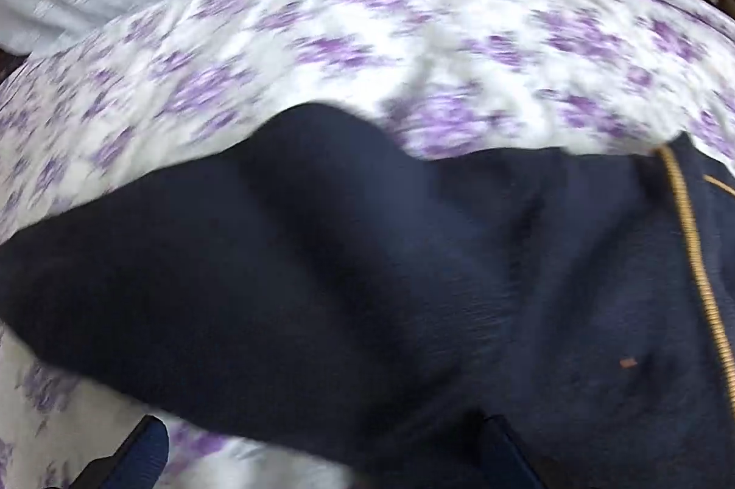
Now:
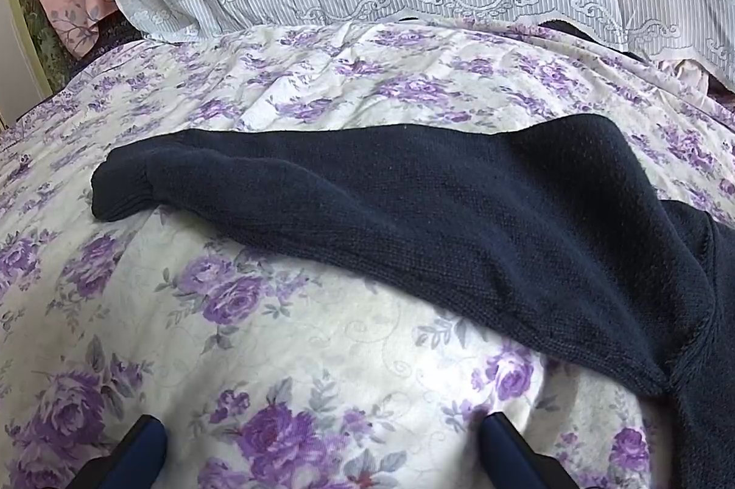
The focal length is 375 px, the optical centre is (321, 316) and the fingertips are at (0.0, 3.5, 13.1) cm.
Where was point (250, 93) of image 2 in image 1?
[78, 139]
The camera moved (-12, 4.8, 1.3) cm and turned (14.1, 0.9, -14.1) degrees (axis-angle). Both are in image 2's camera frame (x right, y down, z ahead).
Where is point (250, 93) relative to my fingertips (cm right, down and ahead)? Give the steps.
In image 1: (78, 139)
Lens distortion: too large to triangulate
Estimated depth ~ 26.5 cm
Right of the camera ~ -5.8 cm
Down from the camera ~ -18.3 cm
From the fingertips = (right, down, depth) - fingertips = (-5.8, -18.3, 26.5) - (0.0, 3.5, 13.1) = (-5.8, -21.8, 13.4) cm
Is that point where the fingertips would close? no
